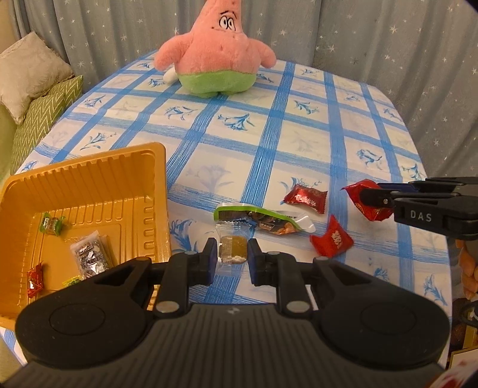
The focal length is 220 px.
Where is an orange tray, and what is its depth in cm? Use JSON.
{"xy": [113, 193], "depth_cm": 26.3}
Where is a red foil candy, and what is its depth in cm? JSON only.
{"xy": [311, 197], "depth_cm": 27.2}
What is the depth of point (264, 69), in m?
0.544
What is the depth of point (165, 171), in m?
0.222
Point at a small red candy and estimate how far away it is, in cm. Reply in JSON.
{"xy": [336, 241], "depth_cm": 21.9}
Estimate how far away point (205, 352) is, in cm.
4.3
